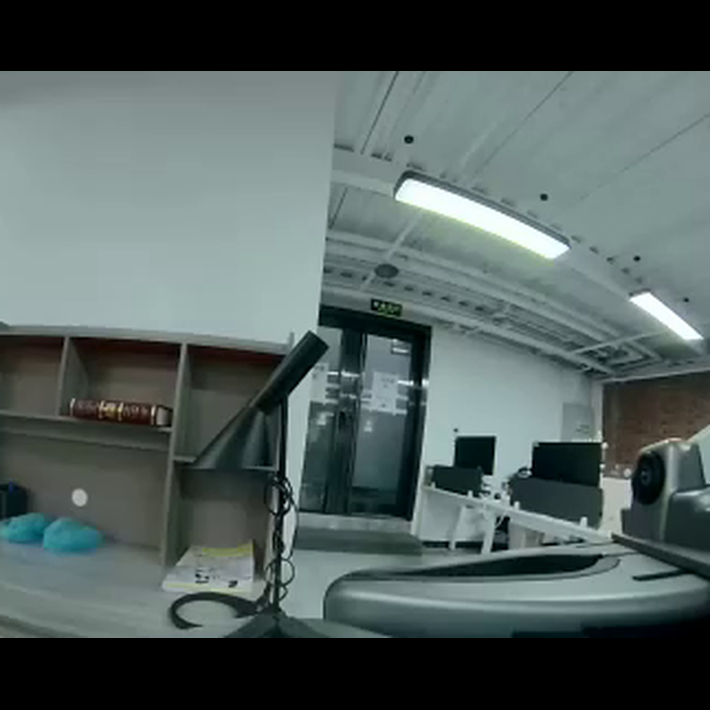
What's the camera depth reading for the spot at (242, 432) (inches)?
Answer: Around 19.9 in.
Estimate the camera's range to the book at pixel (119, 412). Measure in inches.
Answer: Around 23.7 in.
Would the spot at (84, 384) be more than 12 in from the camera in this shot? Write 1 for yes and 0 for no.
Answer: 1
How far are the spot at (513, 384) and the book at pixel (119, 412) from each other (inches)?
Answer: Around 178.8 in.
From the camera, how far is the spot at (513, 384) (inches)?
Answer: Around 171.0 in.
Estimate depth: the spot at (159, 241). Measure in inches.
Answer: Around 36.5 in.
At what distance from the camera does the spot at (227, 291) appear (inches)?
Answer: Around 37.3 in.
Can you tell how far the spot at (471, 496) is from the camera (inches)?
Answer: Around 114.2 in.
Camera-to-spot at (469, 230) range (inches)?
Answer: Around 115.0 in.
